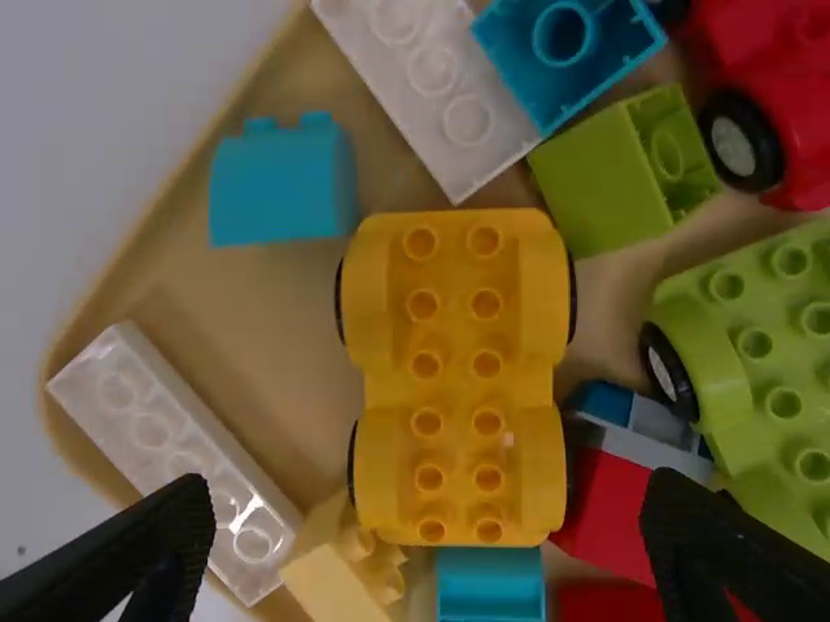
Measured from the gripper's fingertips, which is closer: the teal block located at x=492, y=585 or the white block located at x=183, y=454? the teal block
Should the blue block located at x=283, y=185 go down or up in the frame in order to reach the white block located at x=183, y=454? down
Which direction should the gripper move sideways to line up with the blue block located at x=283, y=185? left
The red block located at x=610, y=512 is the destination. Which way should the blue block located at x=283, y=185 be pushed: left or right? right
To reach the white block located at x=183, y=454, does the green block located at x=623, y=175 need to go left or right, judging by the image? left
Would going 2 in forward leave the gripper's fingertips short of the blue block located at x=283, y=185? yes
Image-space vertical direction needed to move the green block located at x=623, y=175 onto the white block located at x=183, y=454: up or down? down
